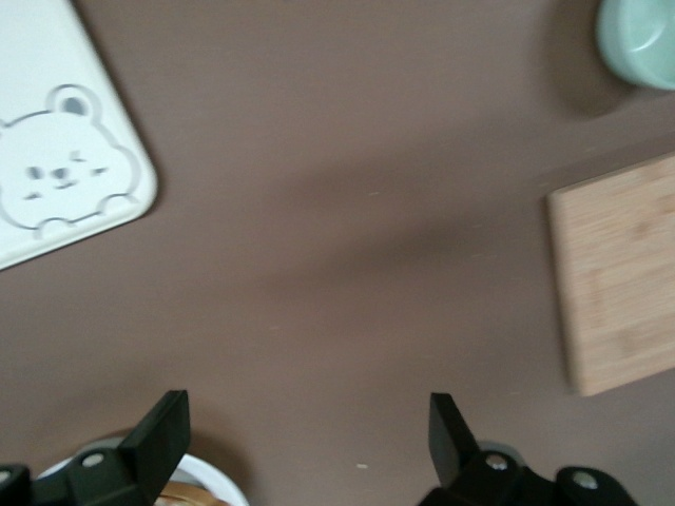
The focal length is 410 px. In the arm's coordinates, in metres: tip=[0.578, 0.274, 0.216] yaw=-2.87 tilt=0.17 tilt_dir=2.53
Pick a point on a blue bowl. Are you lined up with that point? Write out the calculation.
Blue bowl: at (636, 28)
Going straight down, the gripper lands at: (299, 259)
Error right in the picture: about 0.296 m
Error up in the picture: about 0.198 m
Picture right, in the arm's axes = (cos(yaw), sin(yaw)) = (cos(-2.87), sin(-2.87)) = (-0.963, -0.268)
Picture up, in the arm's axes = (-sin(yaw), cos(yaw)) = (0.268, -0.963)
Move = error right * picture right + error up * picture up = 0.296 * (-0.963, -0.268) + 0.198 * (0.268, -0.963) = (-0.232, -0.270) m
New position = tip + move = (0.578, 0.274) + (-0.232, -0.270) = (0.346, 0.004) m
Distance to move = sqrt((-0.232)^2 + (-0.270)^2) = 0.356 m
Lined up (within 0.02 m)? 0.356 >= 0.02, so no
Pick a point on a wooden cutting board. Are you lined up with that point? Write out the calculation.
Wooden cutting board: at (615, 218)
Going straight down, the gripper lands at: (299, 259)
Error right in the picture: about 0.309 m
Error up in the picture: about 0.031 m
Picture right, in the arm's axes = (cos(yaw), sin(yaw)) = (cos(-2.87), sin(-2.87)) = (-0.963, -0.268)
Picture up, in the arm's axes = (-sin(yaw), cos(yaw)) = (0.268, -0.963)
Move = error right * picture right + error up * picture up = 0.309 * (-0.963, -0.268) + 0.031 * (0.268, -0.963) = (-0.289, -0.113) m
New position = tip + move = (0.578, 0.274) + (-0.289, -0.113) = (0.289, 0.161) m
Distance to move = sqrt((-0.289)^2 + (-0.113)^2) = 0.310 m
Lined up (within 0.02 m)? 0.310 >= 0.02, so no
